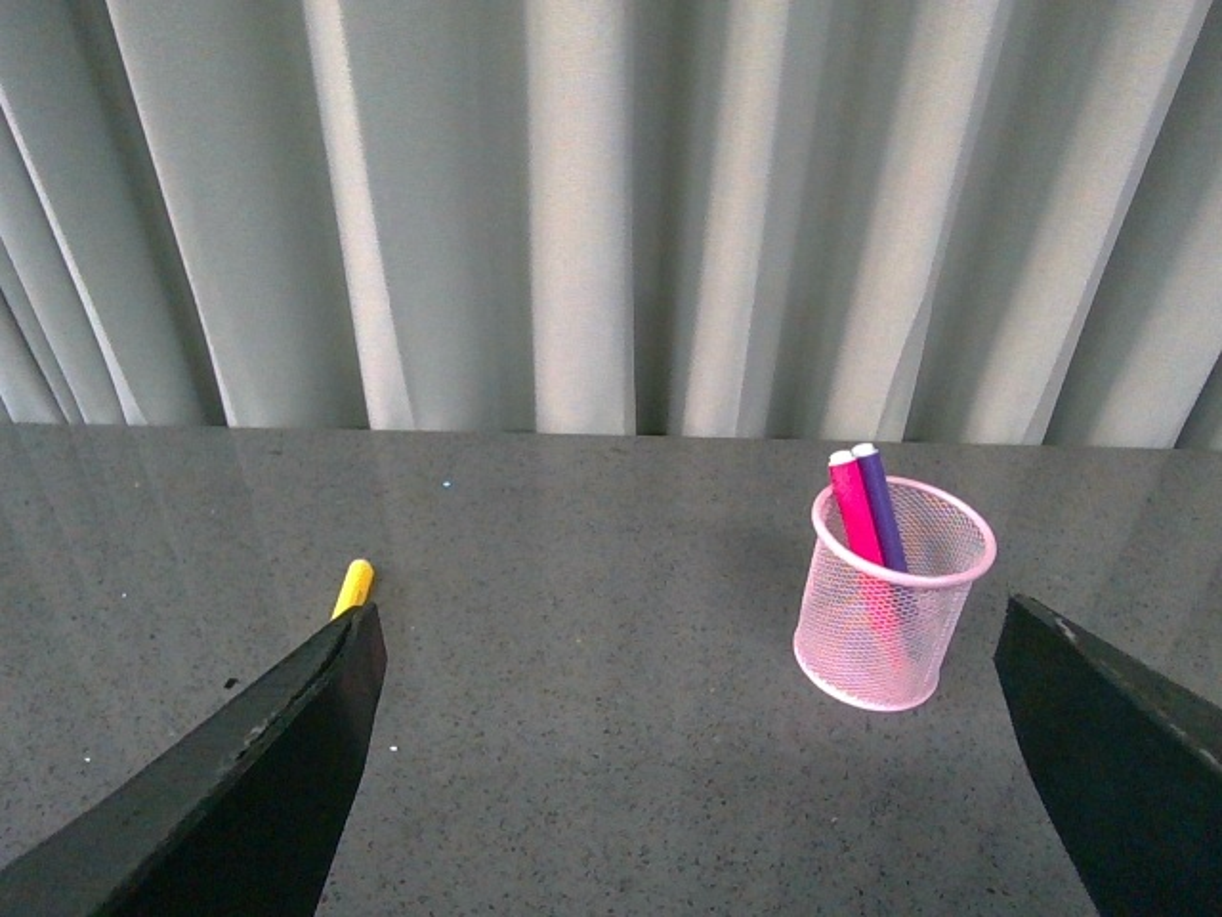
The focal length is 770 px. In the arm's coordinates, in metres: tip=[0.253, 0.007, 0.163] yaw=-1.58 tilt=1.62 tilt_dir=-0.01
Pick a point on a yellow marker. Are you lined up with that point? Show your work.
Yellow marker: pixel (358, 581)
Going straight down, the gripper lands: below the picture
Error right in the picture ~ -0.159 m
Error up in the picture ~ 0.306 m
Picture right, in the arm's axes = (cos(yaw), sin(yaw)) = (cos(-1.58), sin(-1.58)) = (-0.009, -1.000)
Picture up, in the arm's axes = (-sin(yaw), cos(yaw)) = (1.000, -0.009)
Move = error right * picture right + error up * picture up = -0.159 * (-0.009, -1.000) + 0.306 * (1.000, -0.009) = (0.307, 0.156) m
New position = tip + move = (0.253, 0.007) + (0.307, 0.156) = (0.560, 0.163) m
Distance to move = sqrt(0.307**2 + 0.156**2) = 0.344 m
Lined up (within 0.02 m)? 0.344 >= 0.02, so no
